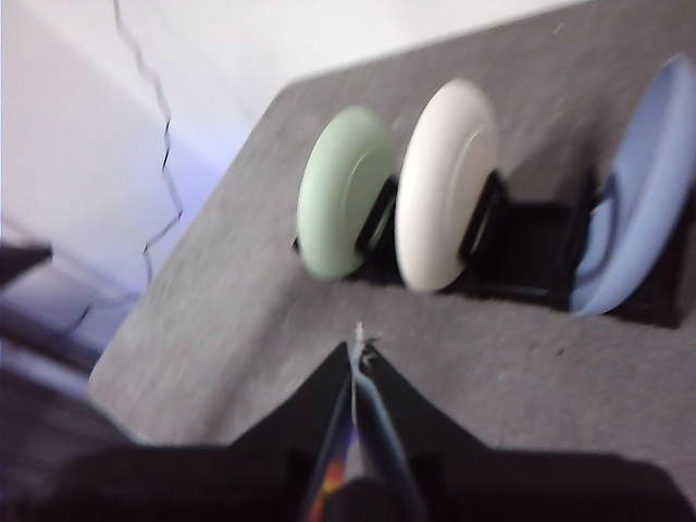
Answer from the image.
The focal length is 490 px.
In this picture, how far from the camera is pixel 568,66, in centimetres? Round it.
The depth is 63cm.
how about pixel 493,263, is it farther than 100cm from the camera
No.
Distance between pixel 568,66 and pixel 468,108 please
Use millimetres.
It comes to 306mm.
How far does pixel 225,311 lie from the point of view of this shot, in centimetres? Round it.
Roughly 76cm from the viewpoint.
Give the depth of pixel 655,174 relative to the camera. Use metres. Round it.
Close to 0.28m.
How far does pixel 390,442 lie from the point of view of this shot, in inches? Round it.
Around 3in.
